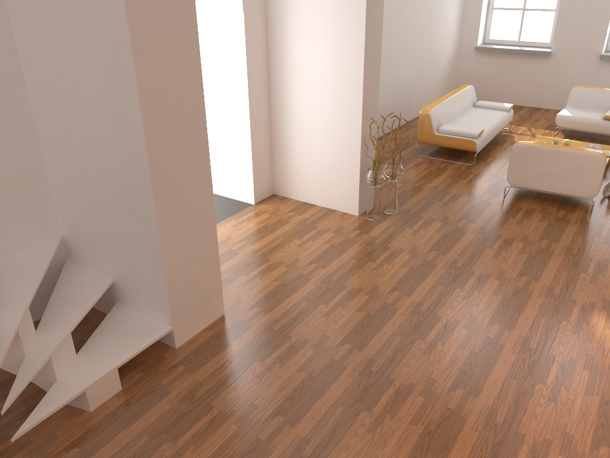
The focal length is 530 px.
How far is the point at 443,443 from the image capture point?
2.91 metres

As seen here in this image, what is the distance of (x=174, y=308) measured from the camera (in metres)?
3.54

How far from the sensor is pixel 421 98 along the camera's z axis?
919 cm

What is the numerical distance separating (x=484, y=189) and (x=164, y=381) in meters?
4.38

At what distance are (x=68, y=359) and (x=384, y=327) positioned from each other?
212cm

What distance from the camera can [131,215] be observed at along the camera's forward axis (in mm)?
3355

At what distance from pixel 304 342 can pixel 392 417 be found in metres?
0.87

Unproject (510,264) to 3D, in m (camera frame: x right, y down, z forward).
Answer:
(1.81, 0.31, 4.64)

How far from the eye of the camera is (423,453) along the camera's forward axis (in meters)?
2.85

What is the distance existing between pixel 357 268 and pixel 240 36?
252 cm

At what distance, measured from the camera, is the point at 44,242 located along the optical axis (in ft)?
12.7

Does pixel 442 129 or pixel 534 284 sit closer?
pixel 534 284

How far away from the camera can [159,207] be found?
3210 millimetres

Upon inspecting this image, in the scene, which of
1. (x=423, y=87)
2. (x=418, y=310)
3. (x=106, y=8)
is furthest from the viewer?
(x=423, y=87)

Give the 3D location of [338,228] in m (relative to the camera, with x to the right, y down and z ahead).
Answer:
(0.34, -0.01, 5.33)

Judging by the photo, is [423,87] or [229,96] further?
[423,87]

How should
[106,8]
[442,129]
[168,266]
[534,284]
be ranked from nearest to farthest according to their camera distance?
[106,8]
[168,266]
[534,284]
[442,129]

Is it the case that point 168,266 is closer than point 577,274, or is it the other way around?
point 168,266

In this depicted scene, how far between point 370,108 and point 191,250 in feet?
8.44

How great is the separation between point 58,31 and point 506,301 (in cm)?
362

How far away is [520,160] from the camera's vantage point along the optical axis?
5685 millimetres

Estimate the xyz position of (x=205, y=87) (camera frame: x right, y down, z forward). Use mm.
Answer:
(-1067, -1513, 5649)

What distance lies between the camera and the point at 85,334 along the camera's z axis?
12.5ft
